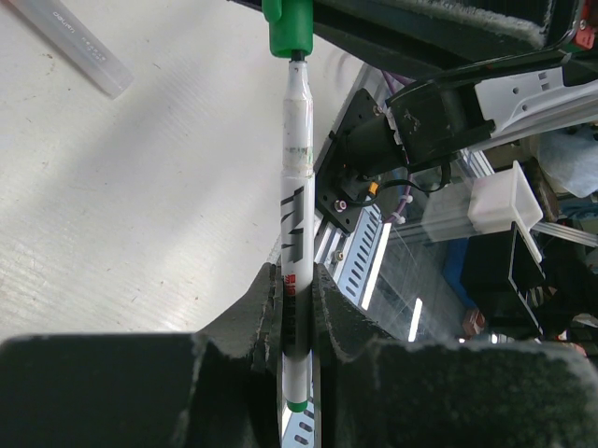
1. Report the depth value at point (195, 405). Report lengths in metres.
about 0.037m
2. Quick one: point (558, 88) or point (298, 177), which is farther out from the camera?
point (558, 88)
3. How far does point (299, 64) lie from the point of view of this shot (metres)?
about 0.096m
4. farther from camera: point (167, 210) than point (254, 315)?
yes
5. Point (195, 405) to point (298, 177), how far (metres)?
about 0.077m
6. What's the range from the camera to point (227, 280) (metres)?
about 0.294m
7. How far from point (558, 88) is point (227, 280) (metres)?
about 0.348m
